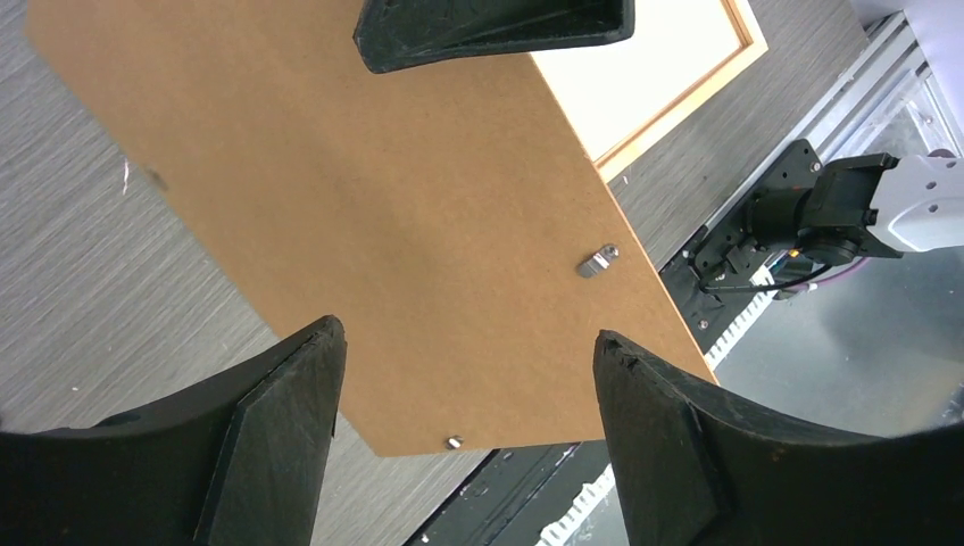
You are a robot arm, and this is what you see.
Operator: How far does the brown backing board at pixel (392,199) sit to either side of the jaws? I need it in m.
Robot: For the brown backing board at pixel (392,199): 0.037 m left.
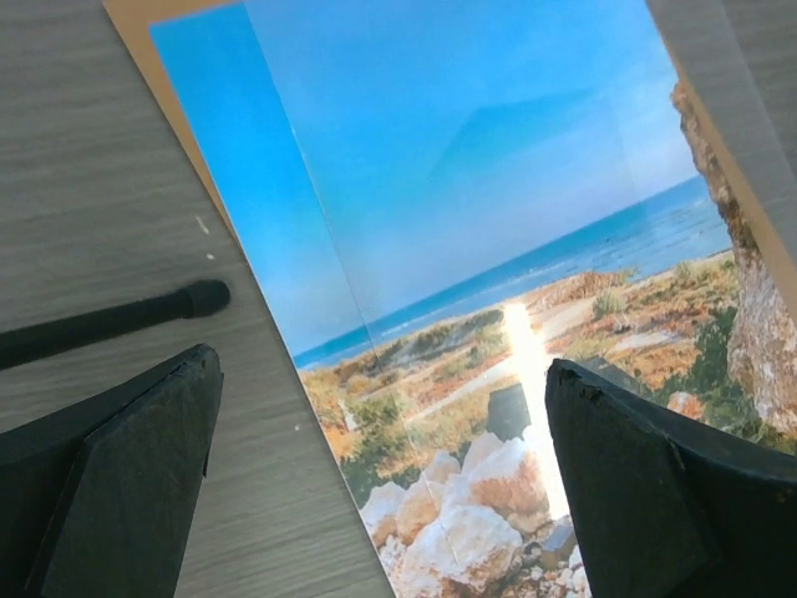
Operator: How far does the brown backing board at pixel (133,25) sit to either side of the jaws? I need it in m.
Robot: For the brown backing board at pixel (133,25): 0.139 m left.
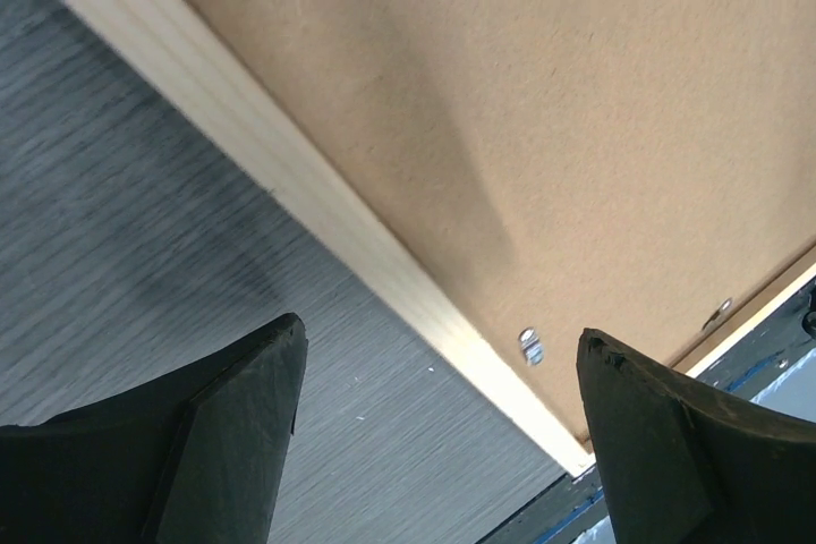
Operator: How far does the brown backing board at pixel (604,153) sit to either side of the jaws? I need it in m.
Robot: For the brown backing board at pixel (604,153): 0.058 m right.
